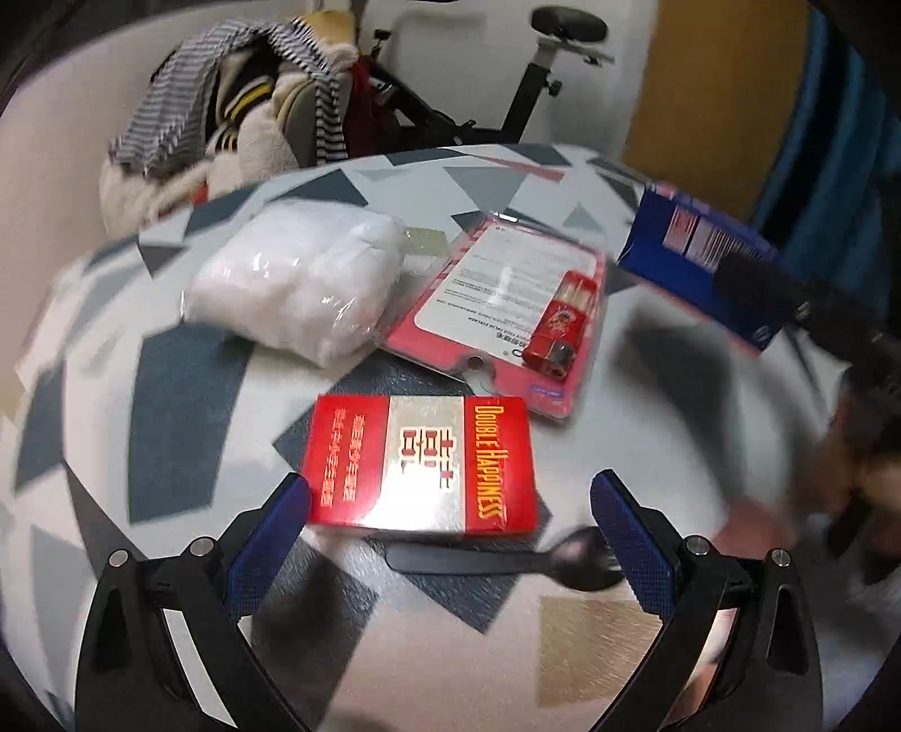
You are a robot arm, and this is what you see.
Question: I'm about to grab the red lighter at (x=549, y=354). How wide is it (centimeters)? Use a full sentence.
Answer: The real-world width of the red lighter at (x=549, y=354) is close to 2.4 centimeters.

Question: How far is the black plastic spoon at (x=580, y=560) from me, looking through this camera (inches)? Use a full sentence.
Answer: The z-distance from the camera to the black plastic spoon at (x=580, y=560) is 4.9 inches.

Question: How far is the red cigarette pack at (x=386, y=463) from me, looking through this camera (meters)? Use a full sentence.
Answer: The camera sees the red cigarette pack at (x=386, y=463) at a depth of 0.123 meters.

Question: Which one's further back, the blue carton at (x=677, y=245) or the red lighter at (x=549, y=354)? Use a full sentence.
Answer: Of the two, the blue carton at (x=677, y=245) and the red lighter at (x=549, y=354), the farther is the red lighter.

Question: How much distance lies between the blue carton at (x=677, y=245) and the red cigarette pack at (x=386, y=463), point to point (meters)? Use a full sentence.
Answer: As the crow flies, the blue carton at (x=677, y=245) to the red cigarette pack at (x=386, y=463) is 0.140 meters.

